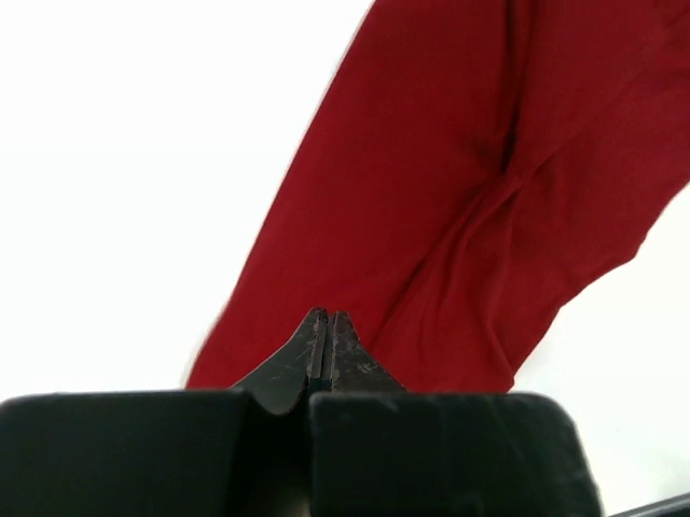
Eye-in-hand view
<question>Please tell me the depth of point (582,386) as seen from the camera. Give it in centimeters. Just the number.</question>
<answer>33.6</answer>
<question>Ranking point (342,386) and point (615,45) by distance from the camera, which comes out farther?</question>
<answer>point (615,45)</answer>
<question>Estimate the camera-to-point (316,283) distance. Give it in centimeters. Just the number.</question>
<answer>25.8</answer>
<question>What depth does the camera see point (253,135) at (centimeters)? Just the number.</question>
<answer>22.9</answer>
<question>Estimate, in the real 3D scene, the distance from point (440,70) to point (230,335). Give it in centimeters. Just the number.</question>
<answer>19.8</answer>
